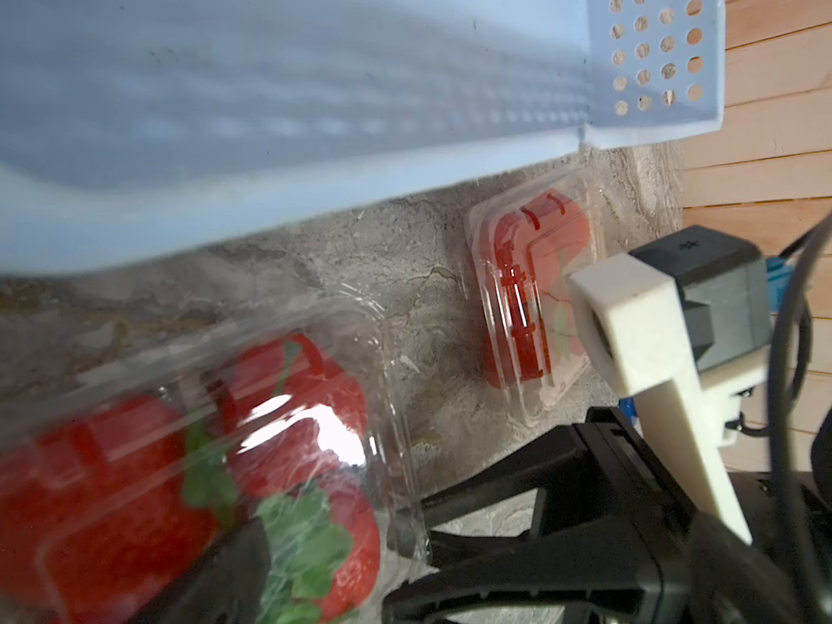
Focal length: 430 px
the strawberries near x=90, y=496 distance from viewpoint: 84 mm.
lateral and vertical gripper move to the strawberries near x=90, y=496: 75 mm left; 16 mm up.
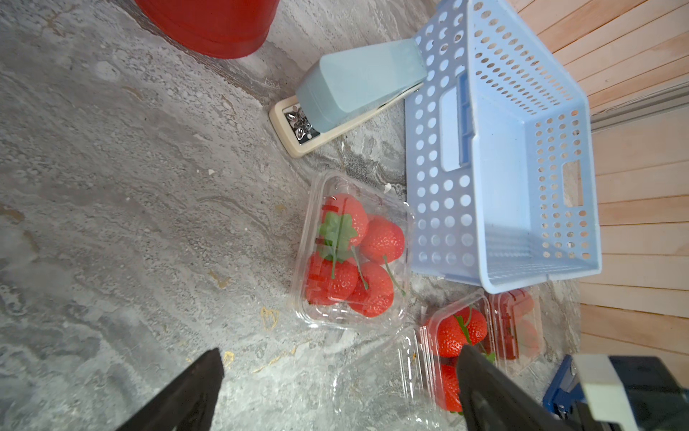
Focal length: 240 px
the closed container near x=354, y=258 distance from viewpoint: 170 mm.
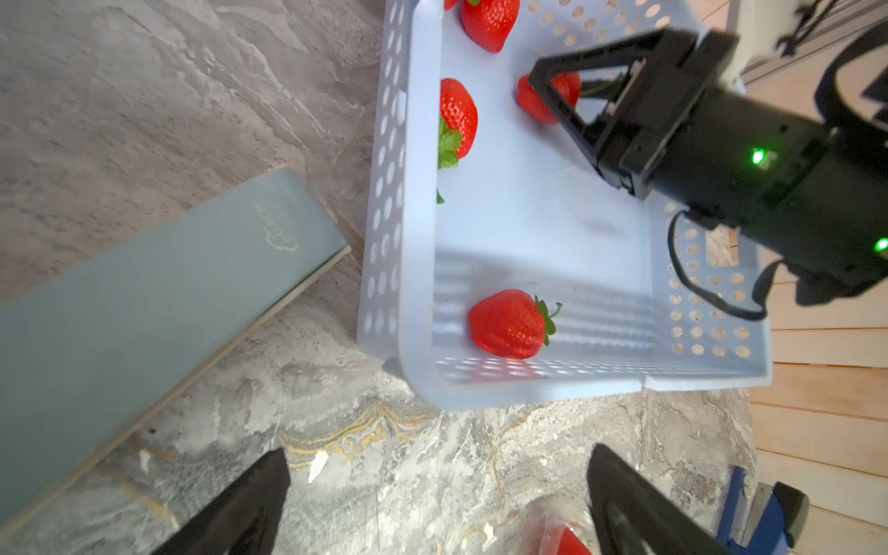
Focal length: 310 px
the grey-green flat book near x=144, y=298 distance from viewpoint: 75 mm.
